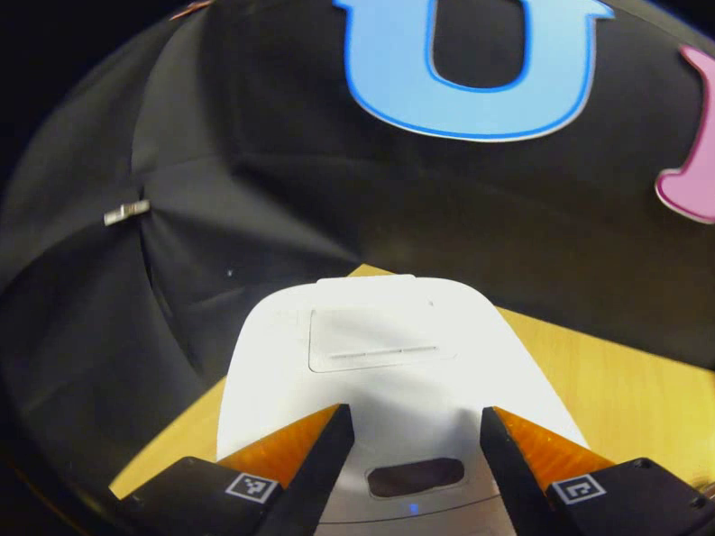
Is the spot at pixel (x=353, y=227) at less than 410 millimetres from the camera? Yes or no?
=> no
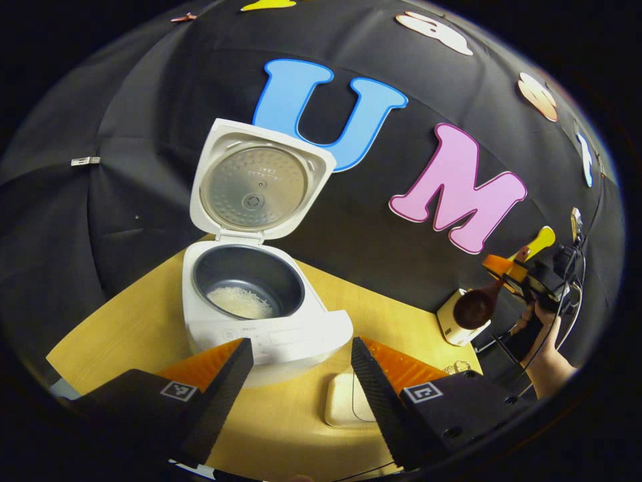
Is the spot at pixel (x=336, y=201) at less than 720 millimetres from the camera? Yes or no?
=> yes
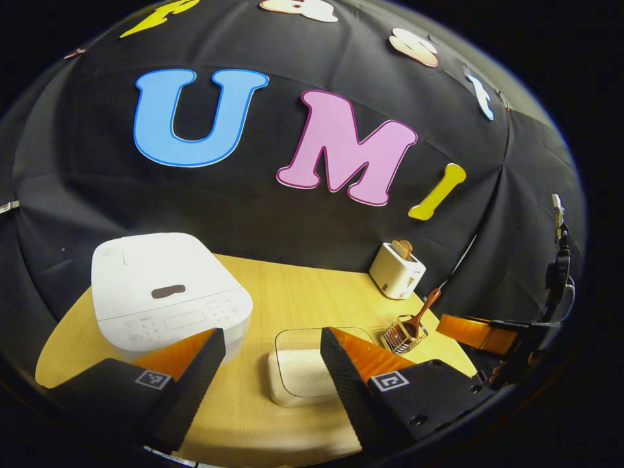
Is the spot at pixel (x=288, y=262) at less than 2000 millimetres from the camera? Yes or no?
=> yes
